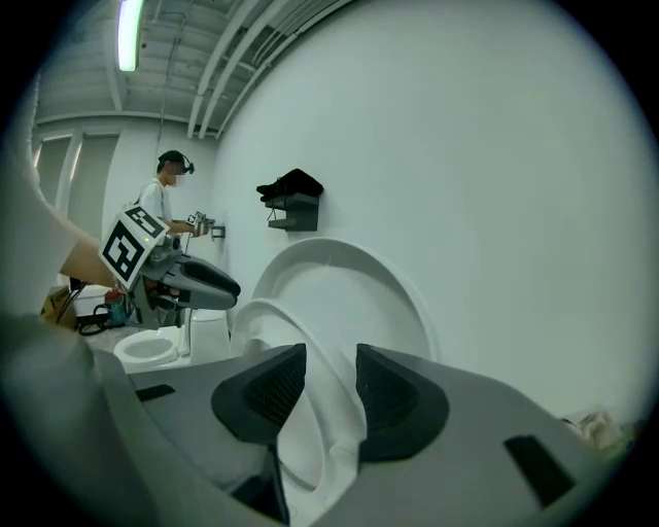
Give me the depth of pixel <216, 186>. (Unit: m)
I'd say 1.557 metres.
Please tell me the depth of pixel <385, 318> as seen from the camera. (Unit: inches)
It's roughly 6.6 inches from the lens.
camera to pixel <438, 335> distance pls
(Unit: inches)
I'd estimate 10.2 inches.
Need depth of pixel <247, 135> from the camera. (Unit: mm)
Maybe 939 millimetres.
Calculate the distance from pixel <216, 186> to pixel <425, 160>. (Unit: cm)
Close to 218.7 centimetres.
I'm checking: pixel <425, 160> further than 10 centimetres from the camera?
Yes
